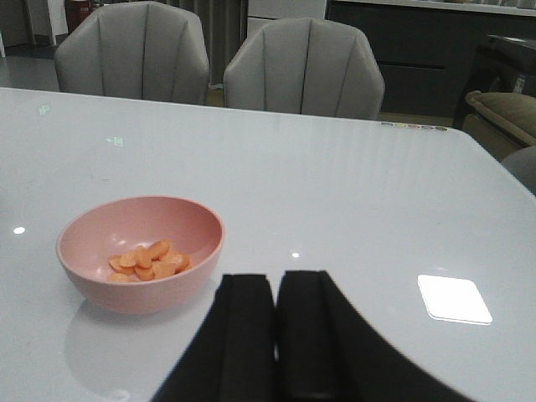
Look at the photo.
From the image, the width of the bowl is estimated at 129 mm.
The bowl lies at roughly 410 mm from the camera.
